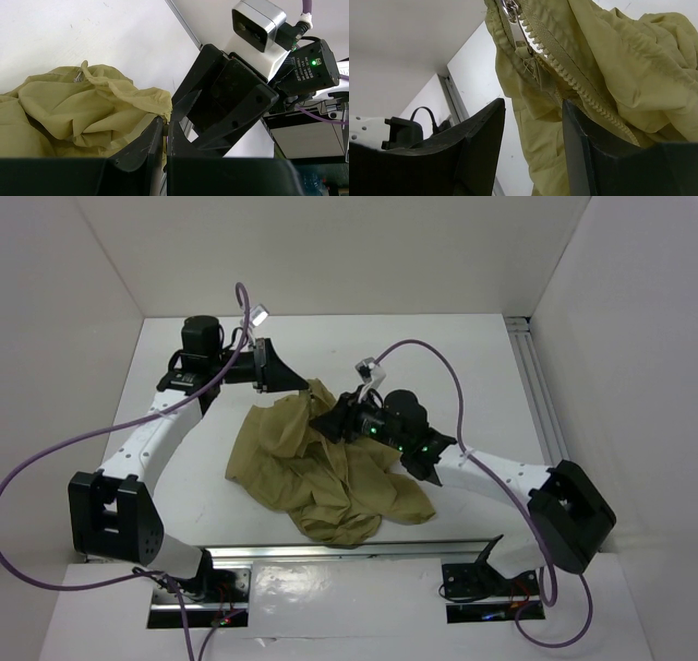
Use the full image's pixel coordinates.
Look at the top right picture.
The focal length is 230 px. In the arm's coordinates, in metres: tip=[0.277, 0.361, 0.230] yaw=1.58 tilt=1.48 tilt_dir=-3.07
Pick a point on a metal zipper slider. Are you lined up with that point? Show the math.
Metal zipper slider: pixel (511, 12)
Going straight down, the gripper lands at: (628, 165)
Error right in the picture ≈ 0.025 m, ignoring height (the point only appears left of the landing spot because of the viewpoint)
Error up in the picture ≈ 0.022 m
Picture right, in the arm's axes = (cos(yaw), sin(yaw)) = (cos(1.58), sin(1.58)) = (-0.009, 1.000)
Picture up, in the arm's axes = (-sin(yaw), cos(yaw)) = (-1.000, -0.009)
Move = error right × picture right + error up × picture up = 0.025 × (-0.009, 1.000) + 0.022 × (-1.000, -0.009) = (-0.022, 0.025) m
New position = tip + move = (0.277, 0.361) + (-0.022, 0.025) = (0.255, 0.386) m
Distance to move = √((-0.022)² + 0.025²) = 0.033 m
Lined up (within 0.02 m)? 0.033 ≥ 0.02, so no
